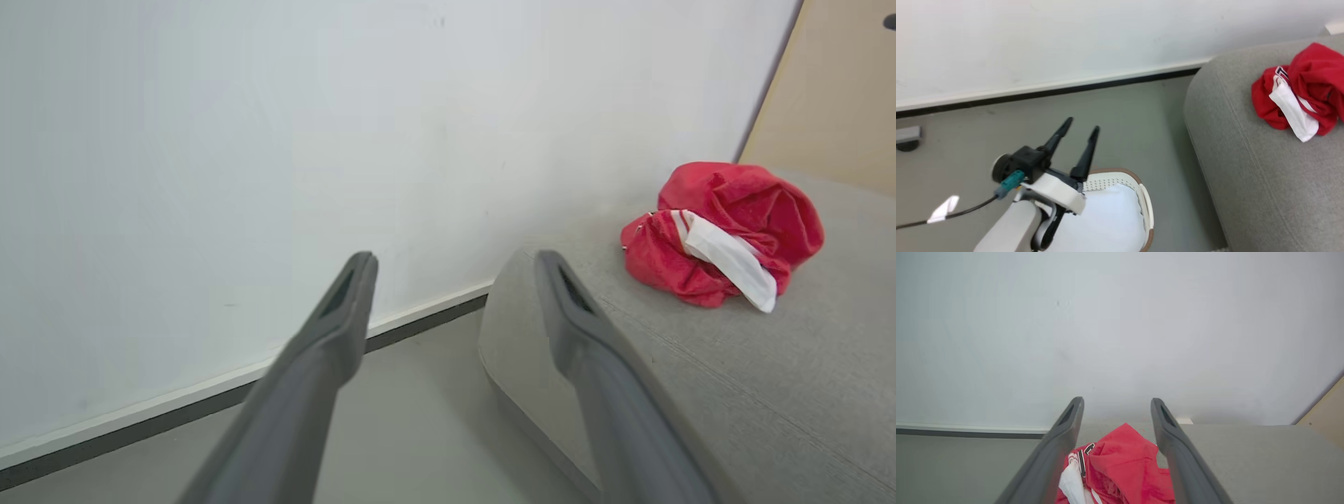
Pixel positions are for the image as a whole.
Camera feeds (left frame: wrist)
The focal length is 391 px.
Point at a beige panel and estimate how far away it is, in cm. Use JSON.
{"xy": [880, 111], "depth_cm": 92.8}
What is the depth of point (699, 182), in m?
0.469
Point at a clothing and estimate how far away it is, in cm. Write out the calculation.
Pixel: (735, 230)
Edges: (675, 295), (773, 175)
Size in the image = √((773 − 675)² + (295 − 175)²) = 155 px
Physical size ≈ 16.6 cm
Distance from the camera = focal length × physical size ÷ size in the image = 391 × 16.6 ÷ 155 = 41.9 cm
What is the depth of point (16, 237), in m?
0.396
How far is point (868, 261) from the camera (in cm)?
51.6
